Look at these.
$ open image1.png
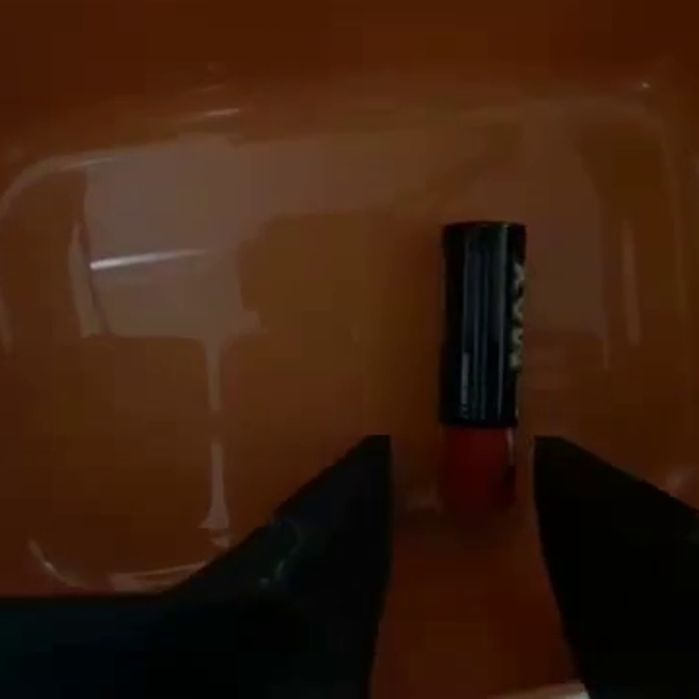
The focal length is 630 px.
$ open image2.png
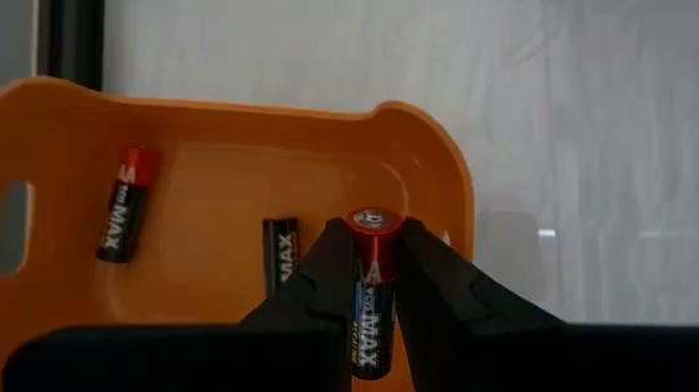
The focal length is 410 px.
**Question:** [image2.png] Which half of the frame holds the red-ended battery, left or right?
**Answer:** left

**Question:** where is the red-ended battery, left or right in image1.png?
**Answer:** right

